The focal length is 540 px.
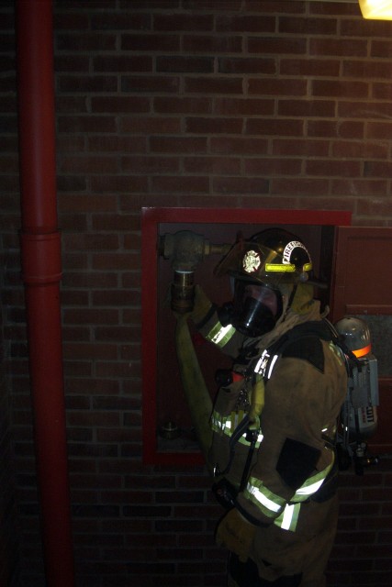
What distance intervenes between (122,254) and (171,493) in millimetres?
1620

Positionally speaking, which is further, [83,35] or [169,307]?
[169,307]

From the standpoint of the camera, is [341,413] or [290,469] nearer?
[290,469]

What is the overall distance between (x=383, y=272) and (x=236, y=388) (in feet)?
3.73

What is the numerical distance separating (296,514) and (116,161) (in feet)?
7.09

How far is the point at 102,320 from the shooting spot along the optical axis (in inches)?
129

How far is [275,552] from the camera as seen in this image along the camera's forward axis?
2.84 meters

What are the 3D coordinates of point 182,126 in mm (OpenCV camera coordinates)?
(-78, -950, 3055)

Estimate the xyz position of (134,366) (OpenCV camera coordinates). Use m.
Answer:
(-0.38, 0.45, 3.34)

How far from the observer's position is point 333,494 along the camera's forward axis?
2.98 m

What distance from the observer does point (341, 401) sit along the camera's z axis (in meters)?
2.79

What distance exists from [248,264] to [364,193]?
90cm

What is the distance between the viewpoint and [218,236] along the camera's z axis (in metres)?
3.57

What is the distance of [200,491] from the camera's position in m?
3.56

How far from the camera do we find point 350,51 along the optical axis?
9.91 ft

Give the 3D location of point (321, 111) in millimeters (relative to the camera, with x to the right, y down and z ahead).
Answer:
(716, -1037, 3068)

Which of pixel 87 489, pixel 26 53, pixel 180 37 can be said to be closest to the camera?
pixel 26 53

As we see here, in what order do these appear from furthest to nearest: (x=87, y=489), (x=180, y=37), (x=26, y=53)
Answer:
(x=87, y=489) → (x=180, y=37) → (x=26, y=53)

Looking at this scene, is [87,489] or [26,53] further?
[87,489]

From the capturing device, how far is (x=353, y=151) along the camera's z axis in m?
3.12

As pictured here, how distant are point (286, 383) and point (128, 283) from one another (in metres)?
1.16

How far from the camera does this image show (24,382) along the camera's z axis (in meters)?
3.33

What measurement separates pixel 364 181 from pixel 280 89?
2.37 ft
